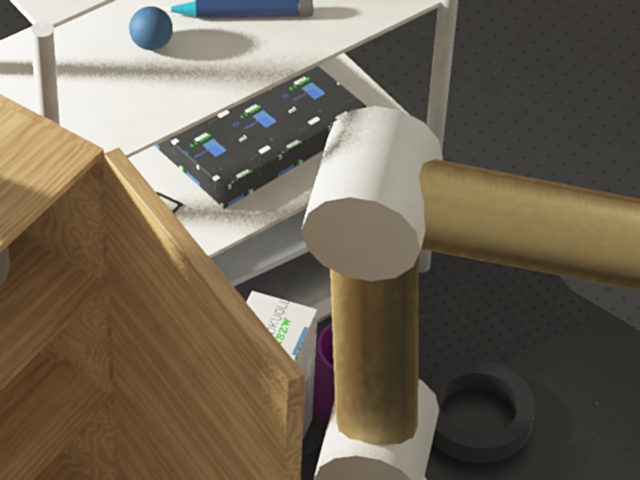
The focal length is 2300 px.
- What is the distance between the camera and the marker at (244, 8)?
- 2.08 metres
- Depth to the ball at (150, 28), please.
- 2.03 metres
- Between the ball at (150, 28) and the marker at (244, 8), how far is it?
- 0.10 metres
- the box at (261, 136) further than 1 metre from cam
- yep
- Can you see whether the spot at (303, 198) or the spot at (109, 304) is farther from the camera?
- the spot at (303, 198)
